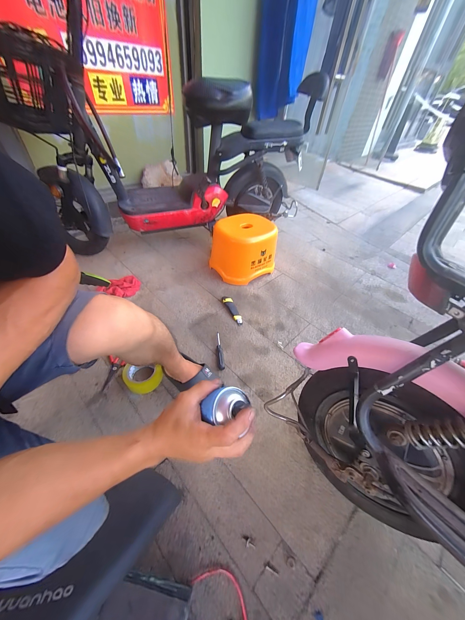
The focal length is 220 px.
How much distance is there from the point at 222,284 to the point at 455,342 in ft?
2.786

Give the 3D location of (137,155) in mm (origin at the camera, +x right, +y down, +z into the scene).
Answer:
(-548, -890, 1290)

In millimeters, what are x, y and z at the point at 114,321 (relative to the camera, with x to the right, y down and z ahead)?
(-175, 17, 331)

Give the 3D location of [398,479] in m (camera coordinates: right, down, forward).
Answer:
(0.236, 0.242, 0.319)

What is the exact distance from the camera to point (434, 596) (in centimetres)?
43.6

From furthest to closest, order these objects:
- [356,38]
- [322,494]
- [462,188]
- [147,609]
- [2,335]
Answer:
[356,38] → [322,494] → [147,609] → [462,188] → [2,335]

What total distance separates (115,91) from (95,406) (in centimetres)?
141.1

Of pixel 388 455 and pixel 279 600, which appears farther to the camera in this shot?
pixel 279 600

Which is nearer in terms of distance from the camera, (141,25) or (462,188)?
(462,188)

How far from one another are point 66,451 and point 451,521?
491 mm

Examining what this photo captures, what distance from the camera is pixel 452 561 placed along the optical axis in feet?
1.533

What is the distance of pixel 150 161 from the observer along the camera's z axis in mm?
1336

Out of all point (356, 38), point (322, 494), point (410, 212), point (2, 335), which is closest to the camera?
point (2, 335)

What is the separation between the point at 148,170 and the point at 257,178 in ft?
2.132

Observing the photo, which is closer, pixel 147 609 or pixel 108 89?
pixel 147 609

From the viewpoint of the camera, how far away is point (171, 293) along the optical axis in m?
0.998

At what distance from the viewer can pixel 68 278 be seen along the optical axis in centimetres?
30.7

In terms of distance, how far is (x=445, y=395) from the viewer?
0.354 m

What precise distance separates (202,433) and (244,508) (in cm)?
39.6

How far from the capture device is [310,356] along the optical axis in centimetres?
49.7

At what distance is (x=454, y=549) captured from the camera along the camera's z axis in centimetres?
26.8

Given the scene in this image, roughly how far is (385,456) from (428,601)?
37.1cm

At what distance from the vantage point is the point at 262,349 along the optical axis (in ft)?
2.706
